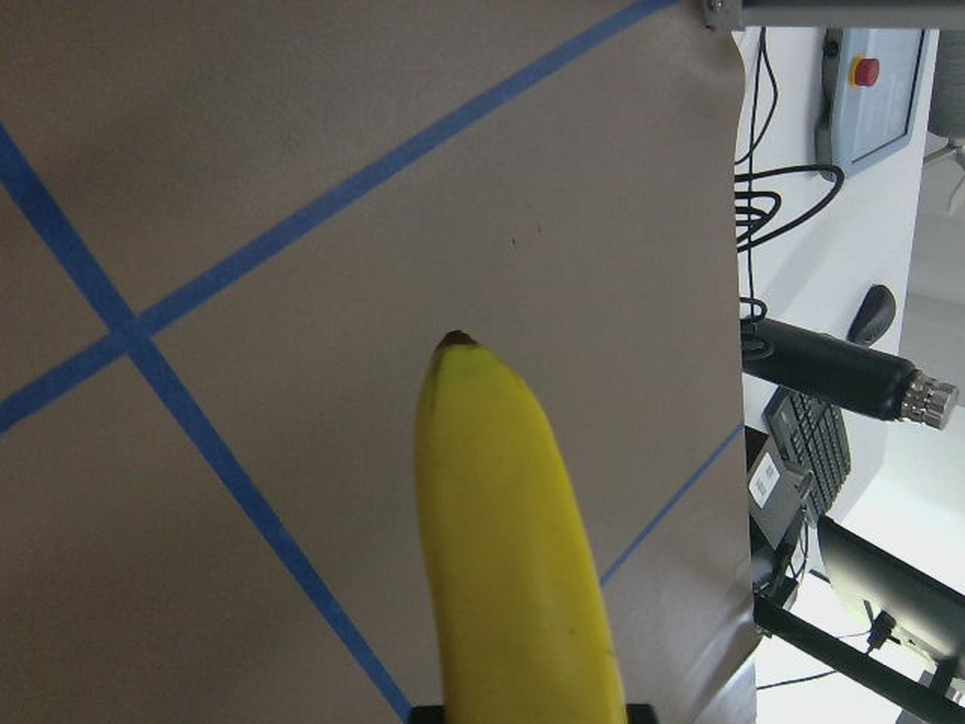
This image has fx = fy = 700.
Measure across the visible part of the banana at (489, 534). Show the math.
Actual size ≈ 3.5 cm
Edges: (422, 543), (580, 522)
Apparent size = √((580 − 422)² + (543 − 522)²) = 159 px
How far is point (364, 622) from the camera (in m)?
0.398
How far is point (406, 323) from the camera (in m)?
0.348
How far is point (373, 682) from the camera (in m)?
0.420
